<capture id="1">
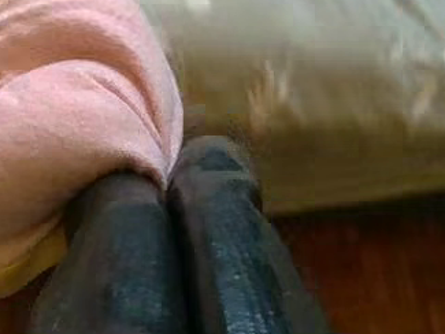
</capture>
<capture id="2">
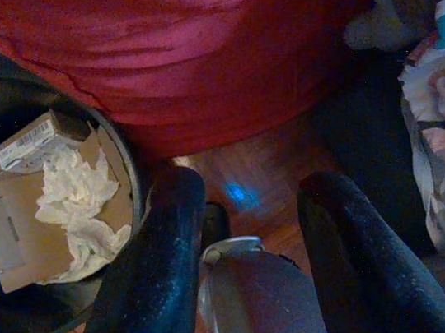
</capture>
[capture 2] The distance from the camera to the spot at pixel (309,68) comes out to 49.6 cm.
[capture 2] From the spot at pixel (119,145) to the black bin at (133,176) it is 3.6 cm.
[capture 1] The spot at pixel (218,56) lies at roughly 44.2 cm from the camera.
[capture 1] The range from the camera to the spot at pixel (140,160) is 7.6 cm.
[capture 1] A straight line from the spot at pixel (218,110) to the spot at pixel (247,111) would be 2.9 cm long.
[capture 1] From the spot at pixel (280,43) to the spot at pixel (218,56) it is 7.0 cm.
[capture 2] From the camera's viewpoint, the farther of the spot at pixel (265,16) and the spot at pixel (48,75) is the spot at pixel (265,16).
